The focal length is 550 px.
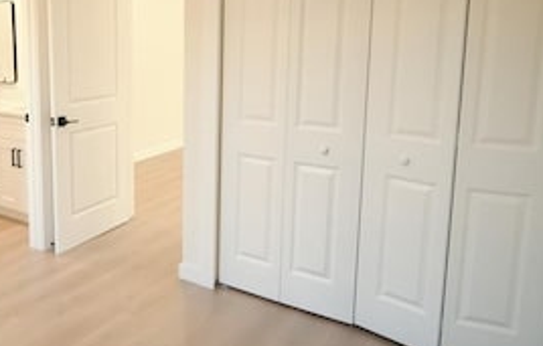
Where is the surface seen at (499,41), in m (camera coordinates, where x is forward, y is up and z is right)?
(2.27, 0.50, 0.80)

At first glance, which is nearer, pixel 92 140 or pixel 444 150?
pixel 444 150

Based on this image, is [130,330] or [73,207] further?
[73,207]

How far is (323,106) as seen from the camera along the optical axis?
2.62 meters

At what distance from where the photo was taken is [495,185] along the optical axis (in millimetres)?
2388

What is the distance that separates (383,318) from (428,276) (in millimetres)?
303

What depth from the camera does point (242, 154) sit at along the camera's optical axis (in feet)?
9.35

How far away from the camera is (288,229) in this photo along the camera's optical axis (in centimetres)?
285

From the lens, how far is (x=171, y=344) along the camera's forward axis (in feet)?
8.15

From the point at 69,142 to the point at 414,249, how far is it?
6.66 ft

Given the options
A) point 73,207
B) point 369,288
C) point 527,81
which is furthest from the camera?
point 73,207

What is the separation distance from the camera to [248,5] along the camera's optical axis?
8.71 ft

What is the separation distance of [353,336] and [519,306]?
67cm

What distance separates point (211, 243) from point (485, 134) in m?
1.40

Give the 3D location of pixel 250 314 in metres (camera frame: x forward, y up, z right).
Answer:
(2.83, -0.70, -0.14)

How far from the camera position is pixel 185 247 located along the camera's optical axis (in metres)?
3.10

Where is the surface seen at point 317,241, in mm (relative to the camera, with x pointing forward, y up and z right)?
(2798, -321, 182)

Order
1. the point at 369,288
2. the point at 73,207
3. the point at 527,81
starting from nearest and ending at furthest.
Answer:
the point at 527,81
the point at 369,288
the point at 73,207

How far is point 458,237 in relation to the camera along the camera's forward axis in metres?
2.49

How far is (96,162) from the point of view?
355 centimetres

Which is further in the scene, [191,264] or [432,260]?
[191,264]

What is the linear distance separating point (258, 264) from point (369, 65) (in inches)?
45.4

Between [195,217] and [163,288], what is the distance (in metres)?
0.43
